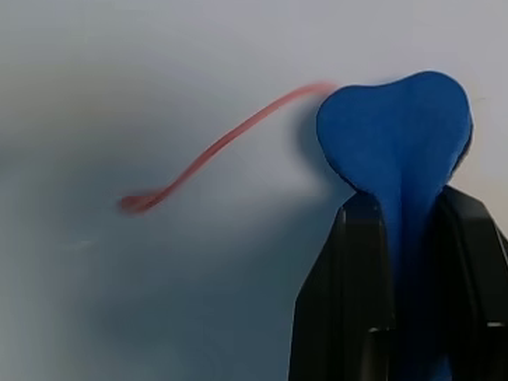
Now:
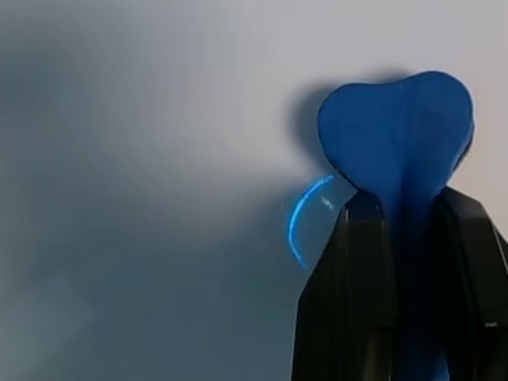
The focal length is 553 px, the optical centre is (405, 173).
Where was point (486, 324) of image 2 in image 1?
on the gripper
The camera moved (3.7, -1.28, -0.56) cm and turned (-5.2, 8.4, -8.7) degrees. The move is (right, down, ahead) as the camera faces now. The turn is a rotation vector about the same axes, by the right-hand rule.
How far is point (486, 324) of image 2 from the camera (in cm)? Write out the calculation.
Same point in image 1: it moves with the camera, so can't triangulate
Estimated depth ≈ 8.7 cm
